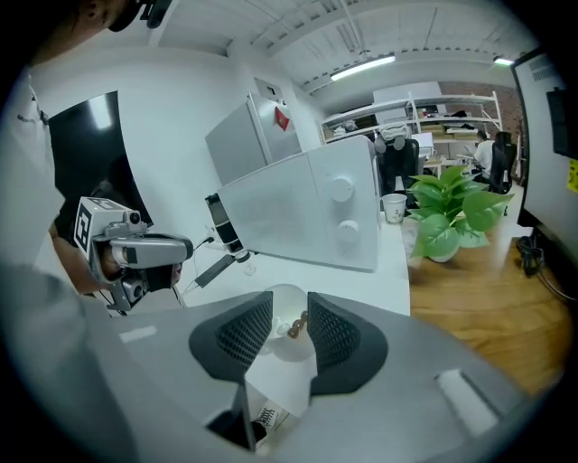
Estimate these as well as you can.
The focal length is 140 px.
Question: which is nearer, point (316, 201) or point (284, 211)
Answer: point (316, 201)

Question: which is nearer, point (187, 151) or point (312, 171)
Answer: point (312, 171)

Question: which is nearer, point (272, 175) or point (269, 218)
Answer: point (272, 175)

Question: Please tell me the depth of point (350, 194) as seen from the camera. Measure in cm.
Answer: 19.4

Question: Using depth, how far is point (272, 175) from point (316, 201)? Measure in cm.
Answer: 10.9

